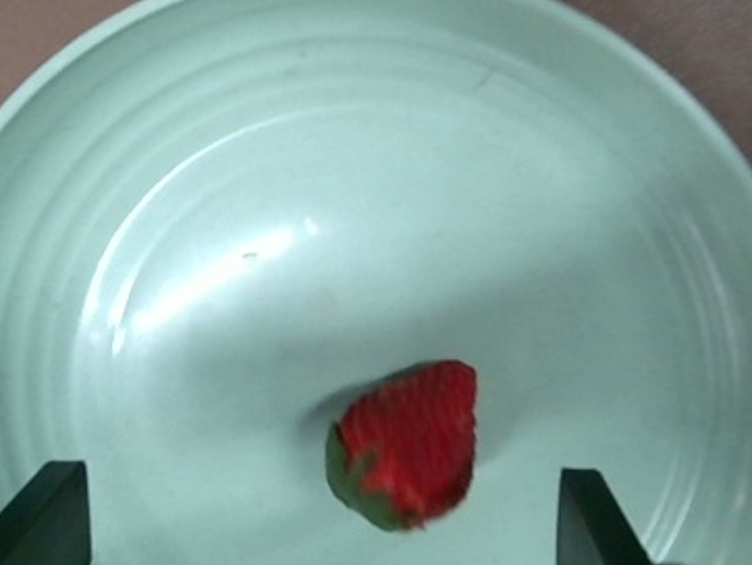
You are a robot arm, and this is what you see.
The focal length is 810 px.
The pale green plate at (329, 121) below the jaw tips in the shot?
No
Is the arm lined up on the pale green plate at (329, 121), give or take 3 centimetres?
No
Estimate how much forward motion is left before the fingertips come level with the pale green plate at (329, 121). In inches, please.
Around 1 inch
